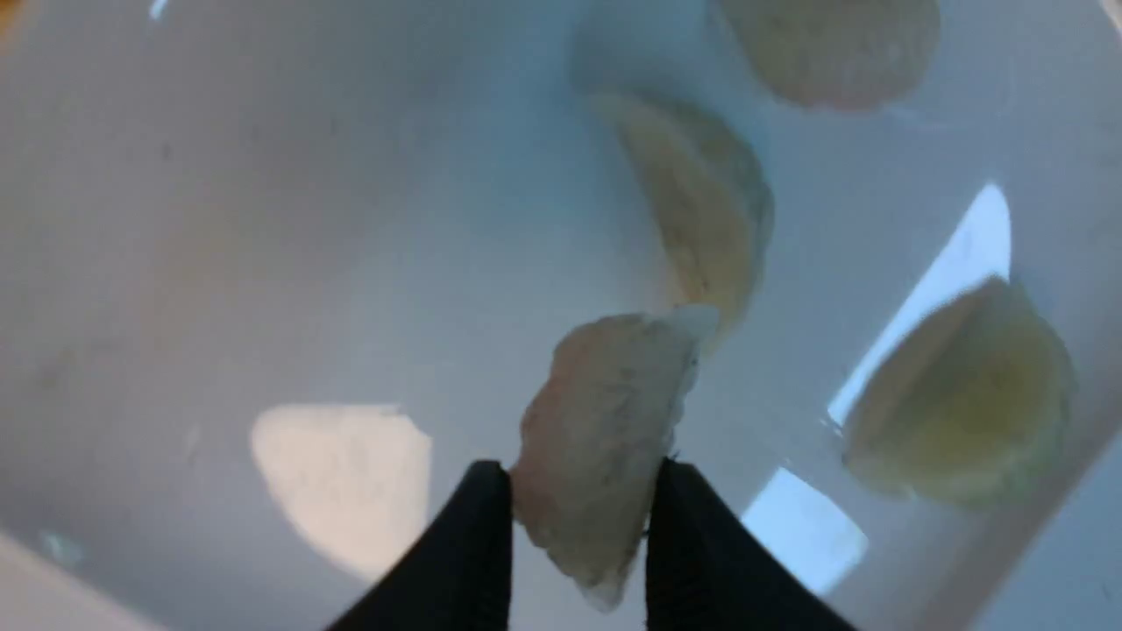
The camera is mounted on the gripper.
**Question:** Measure the pale dumpling at pixel x=601, y=417 for me, longest side.
**Answer:** 0.037 metres

**Question:** What would you say the width of the pale dumpling at pixel x=601, y=417 is?
**Answer:** 0.020 metres

